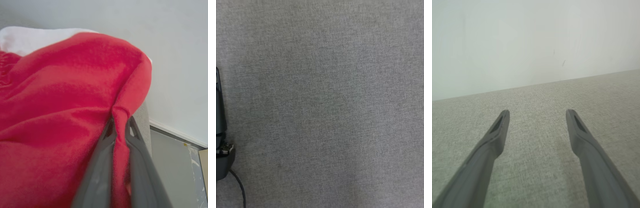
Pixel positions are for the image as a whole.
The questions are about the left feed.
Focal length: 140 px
### How far back from the lens is the point at 177,104? Report lengths in cm.
The point at 177,104 sits about 44.7 cm away.

### How far back from the lens is the point at 155,57? Report lengths in cm.
The point at 155,57 sits about 33.3 cm away.

### How far back from the lens is the point at 171,131? Report lengths in cm.
The point at 171,131 sits about 58.7 cm away.

